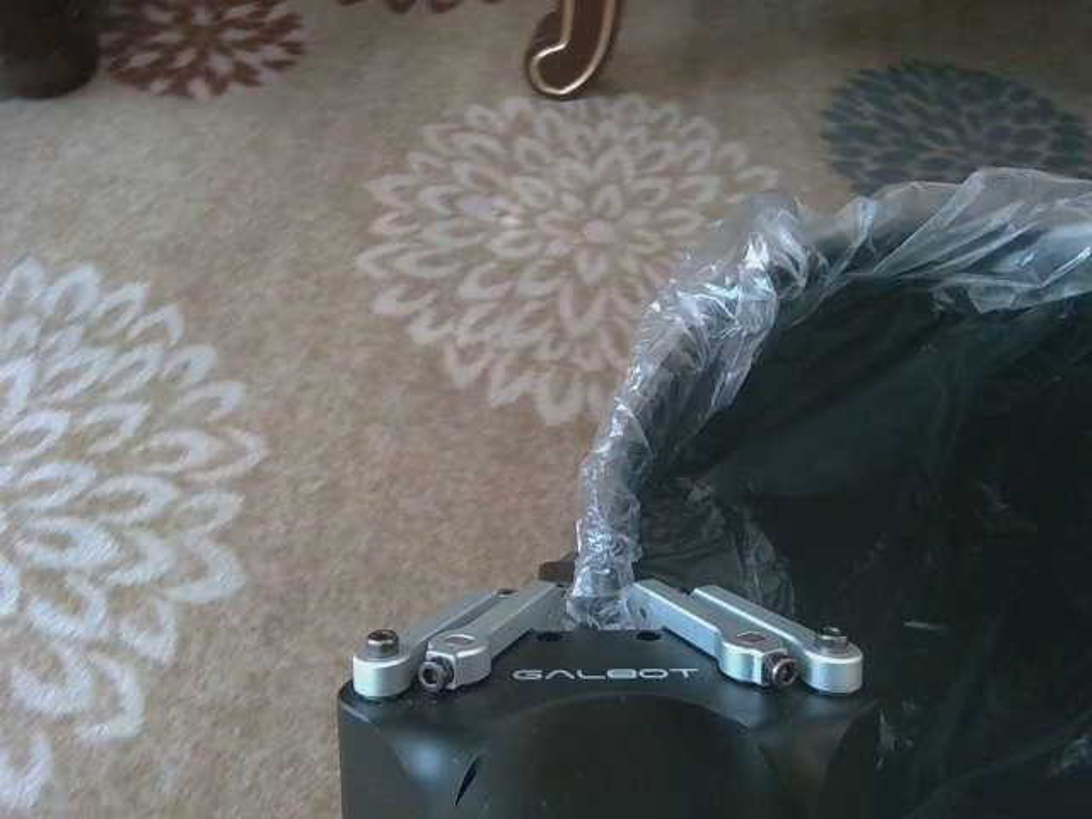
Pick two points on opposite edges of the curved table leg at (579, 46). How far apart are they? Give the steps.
Real size ≈ 8.2 cm
Opposite edges: (536, 29), (605, 57)
Apparent size = √((605 - 536)² + (57 - 29)²) = 74 px
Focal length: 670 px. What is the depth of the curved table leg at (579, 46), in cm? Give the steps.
Distance = focal length × real size / apparent size = 670 × 8.2 / 74 = 74.2 cm
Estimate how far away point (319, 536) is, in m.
0.482
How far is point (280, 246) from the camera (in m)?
0.607
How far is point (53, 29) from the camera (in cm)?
62.9
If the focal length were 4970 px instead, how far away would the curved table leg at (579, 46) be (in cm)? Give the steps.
Distance = focal length × real size / apparent size = 4970 × 8.2 / 74 = 550.7 cm
